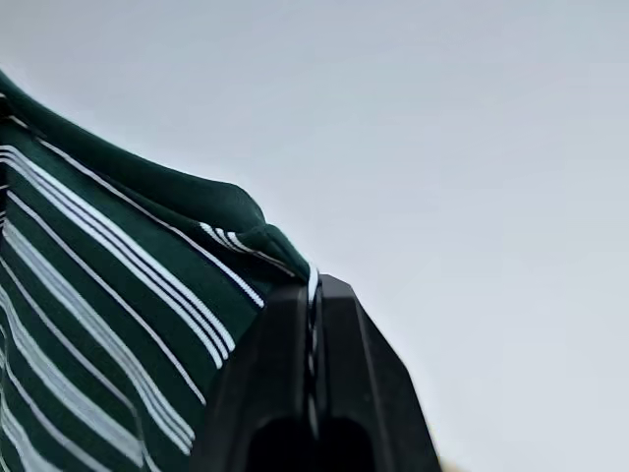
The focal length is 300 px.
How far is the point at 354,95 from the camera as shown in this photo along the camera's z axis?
0.407 metres

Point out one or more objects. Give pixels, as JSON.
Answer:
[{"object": "T-shirt", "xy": [87, 315]}]
